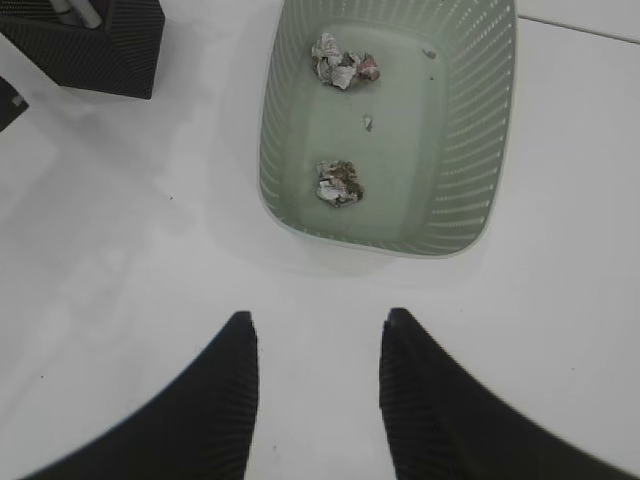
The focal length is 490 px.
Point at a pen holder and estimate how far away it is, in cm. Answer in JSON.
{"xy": [101, 45], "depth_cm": 30.1}
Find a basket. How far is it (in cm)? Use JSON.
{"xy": [480, 150], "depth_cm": 34.7}
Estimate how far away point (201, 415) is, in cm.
7.4
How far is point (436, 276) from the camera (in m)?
0.393
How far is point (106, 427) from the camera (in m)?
0.355
